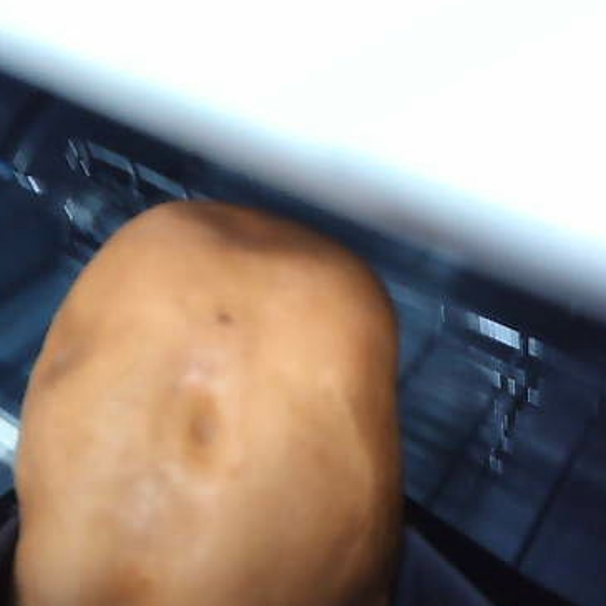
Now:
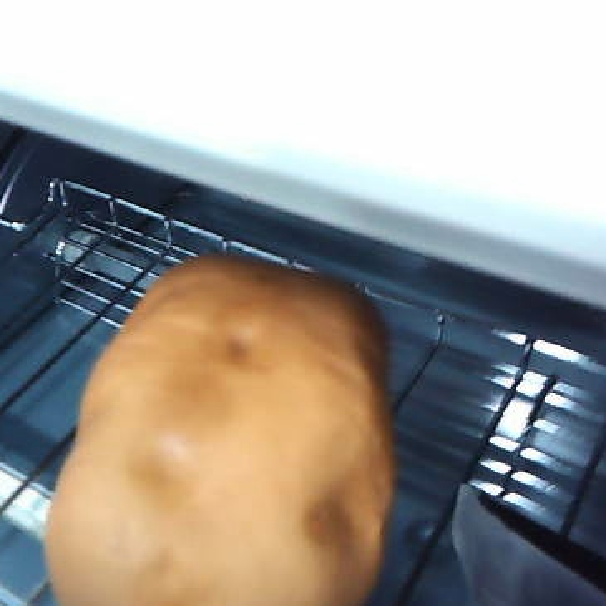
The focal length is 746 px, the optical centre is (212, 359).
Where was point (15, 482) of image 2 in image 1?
[14, 432]
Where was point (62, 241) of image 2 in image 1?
[74, 202]
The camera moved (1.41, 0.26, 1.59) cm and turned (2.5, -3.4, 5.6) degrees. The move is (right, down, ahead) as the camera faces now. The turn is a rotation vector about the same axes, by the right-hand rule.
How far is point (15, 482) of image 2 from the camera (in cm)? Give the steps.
In image 1: (14, 432)
Lens distortion: small
With the camera's turn undone = (14, 432) rotated by (-2.5, 3.4, -5.6) degrees = (69, 480)
Parallax in x = 69 − 15 = 54 px
Pixels from centre = 69 − 212 = -143 px
Depth = (focal length × move right − pixels from centre × move ahead) ÷ parallax = (746 × 1.41 − (-143) × 1.59) ÷ 54 = (1051.86 − (-227.37)) ÷ 54 = 1279.23 ÷ 54 = 23.7 cm
